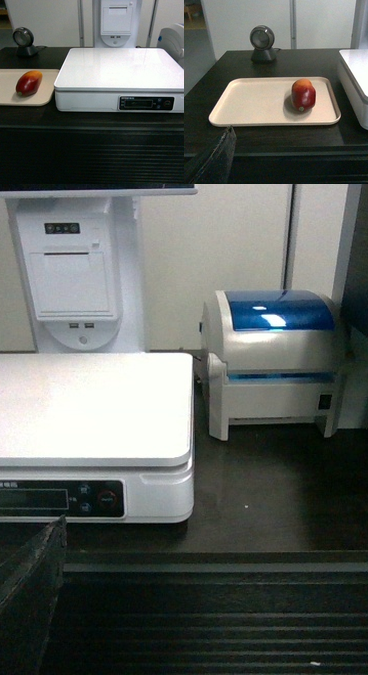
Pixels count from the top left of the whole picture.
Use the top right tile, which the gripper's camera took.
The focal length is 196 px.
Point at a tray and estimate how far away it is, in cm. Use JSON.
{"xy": [248, 105], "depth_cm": 50.4}
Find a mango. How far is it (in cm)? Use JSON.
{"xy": [303, 94], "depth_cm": 44.5}
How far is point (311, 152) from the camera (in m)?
0.38
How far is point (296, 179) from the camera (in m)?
0.41
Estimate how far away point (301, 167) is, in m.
0.40
